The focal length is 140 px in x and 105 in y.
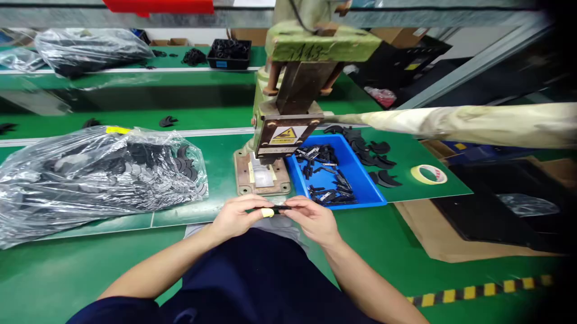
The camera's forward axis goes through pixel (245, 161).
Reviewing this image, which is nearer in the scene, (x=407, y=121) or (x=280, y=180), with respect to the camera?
(x=407, y=121)

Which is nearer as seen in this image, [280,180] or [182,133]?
[280,180]

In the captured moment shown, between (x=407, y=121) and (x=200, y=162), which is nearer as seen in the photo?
(x=407, y=121)

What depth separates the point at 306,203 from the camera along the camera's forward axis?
0.889ft

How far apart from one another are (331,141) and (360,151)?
127 mm

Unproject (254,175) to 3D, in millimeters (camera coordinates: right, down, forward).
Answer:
(25, 53, 412)

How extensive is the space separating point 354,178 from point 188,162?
54.1cm

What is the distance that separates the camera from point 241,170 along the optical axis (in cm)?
43.9

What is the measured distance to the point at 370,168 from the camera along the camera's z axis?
1.613 ft

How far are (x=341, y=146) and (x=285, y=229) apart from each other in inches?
16.92

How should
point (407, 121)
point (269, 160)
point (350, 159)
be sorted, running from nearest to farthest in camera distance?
point (407, 121), point (269, 160), point (350, 159)

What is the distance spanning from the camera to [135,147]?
0.429m

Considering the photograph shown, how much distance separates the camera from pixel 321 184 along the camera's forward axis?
453mm

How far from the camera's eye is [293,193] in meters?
0.449

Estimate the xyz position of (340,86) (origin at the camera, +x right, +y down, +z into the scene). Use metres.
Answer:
(0.479, -0.515, 0.718)

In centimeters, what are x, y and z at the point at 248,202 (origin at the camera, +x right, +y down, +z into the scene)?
(0.5, 9.7, 25.5)

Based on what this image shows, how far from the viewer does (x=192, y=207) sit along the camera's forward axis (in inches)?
16.22

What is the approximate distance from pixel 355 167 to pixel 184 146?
571 mm

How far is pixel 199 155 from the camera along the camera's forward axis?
0.500 m

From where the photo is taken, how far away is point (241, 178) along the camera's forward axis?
0.426m

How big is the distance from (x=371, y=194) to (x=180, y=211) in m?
0.539

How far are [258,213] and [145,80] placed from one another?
132.4 cm

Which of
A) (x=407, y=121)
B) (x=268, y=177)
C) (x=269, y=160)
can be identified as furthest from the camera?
(x=268, y=177)
